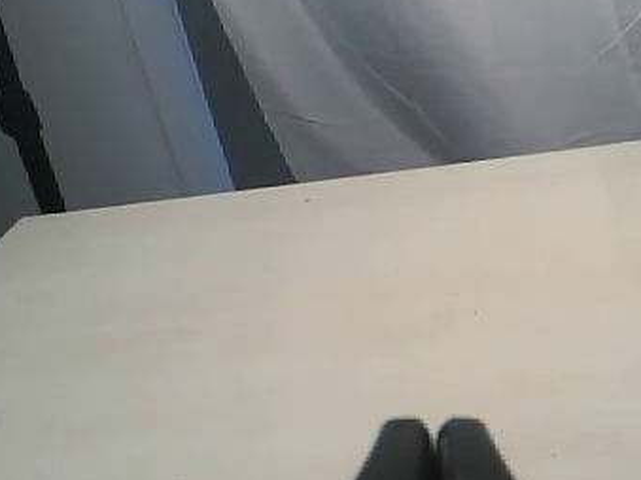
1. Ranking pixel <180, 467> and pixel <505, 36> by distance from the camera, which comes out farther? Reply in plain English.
Pixel <505, 36> lies farther out.
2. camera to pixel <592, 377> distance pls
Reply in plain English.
Estimated at 0.437 m.
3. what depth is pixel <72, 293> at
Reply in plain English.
0.639 m, roughly.
